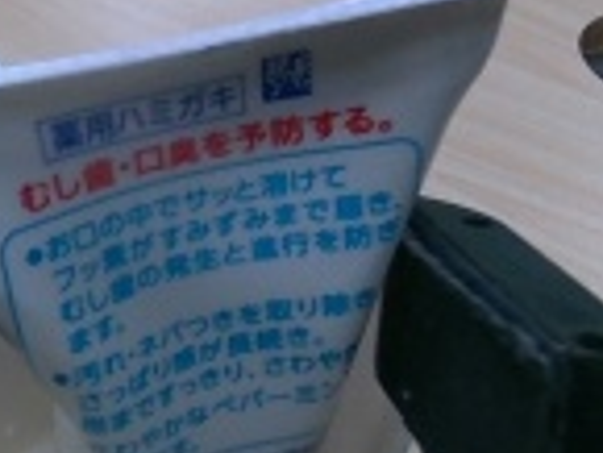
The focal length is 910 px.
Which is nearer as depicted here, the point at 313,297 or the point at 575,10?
the point at 313,297

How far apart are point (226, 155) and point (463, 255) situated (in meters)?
0.023

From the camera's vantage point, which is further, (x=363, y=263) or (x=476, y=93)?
(x=476, y=93)

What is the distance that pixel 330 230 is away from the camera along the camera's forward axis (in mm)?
78

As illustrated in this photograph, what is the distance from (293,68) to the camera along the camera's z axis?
78 mm

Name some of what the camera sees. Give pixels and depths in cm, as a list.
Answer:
- tube [214,251]: 8.8 cm

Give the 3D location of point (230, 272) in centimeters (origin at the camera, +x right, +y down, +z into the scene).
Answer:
(-0.7, 0.4, 9.0)

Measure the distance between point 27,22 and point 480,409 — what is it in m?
0.264

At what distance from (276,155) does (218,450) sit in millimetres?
32

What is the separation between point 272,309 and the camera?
85mm

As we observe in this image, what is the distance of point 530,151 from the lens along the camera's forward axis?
0.952 feet

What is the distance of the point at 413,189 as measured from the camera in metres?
0.077

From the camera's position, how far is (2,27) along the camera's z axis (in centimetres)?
30.2

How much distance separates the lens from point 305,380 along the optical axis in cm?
8.6

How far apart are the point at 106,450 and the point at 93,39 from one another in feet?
0.771

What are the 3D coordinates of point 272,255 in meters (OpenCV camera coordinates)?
(-0.003, 0.003, 0.084)

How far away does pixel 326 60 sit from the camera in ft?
0.240
